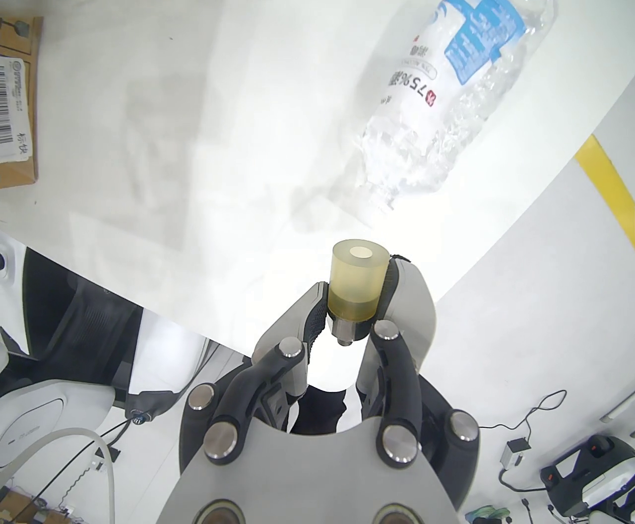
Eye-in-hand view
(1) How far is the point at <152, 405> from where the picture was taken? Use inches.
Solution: approximately 26.6 in
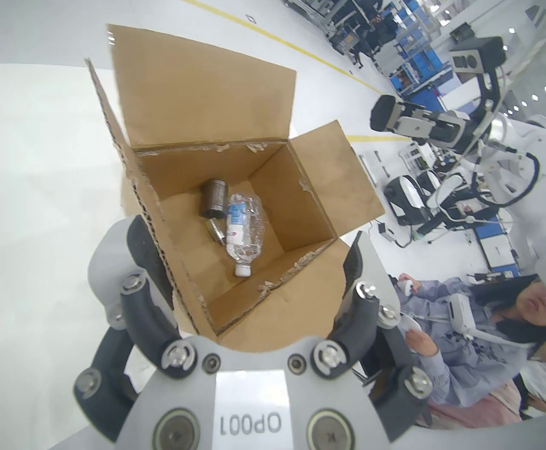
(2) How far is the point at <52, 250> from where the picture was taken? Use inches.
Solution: approximately 10.9 in
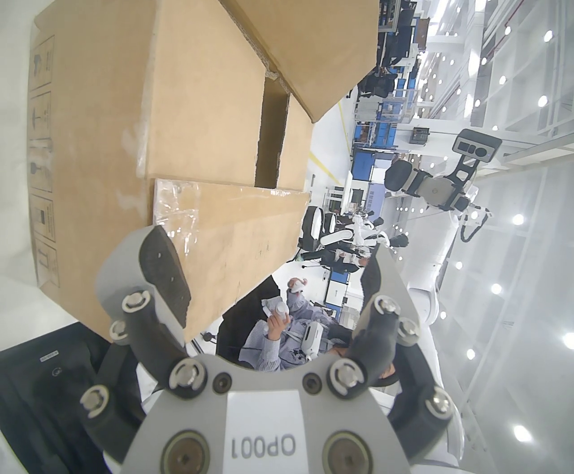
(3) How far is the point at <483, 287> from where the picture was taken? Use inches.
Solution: approximately 199.6 in
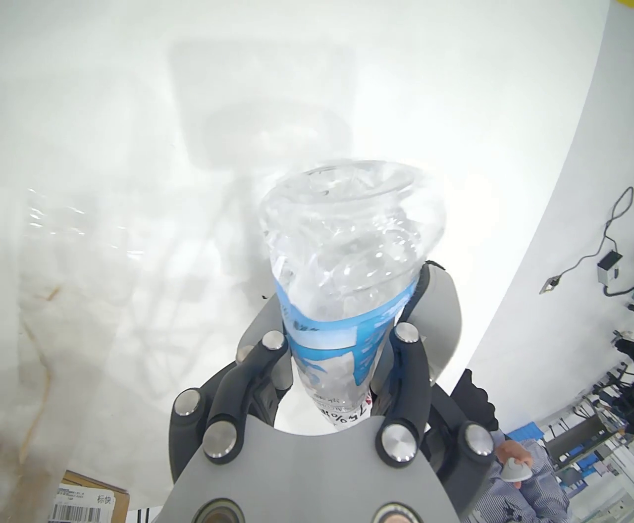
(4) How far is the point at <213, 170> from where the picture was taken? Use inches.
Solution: approximately 3.9 in
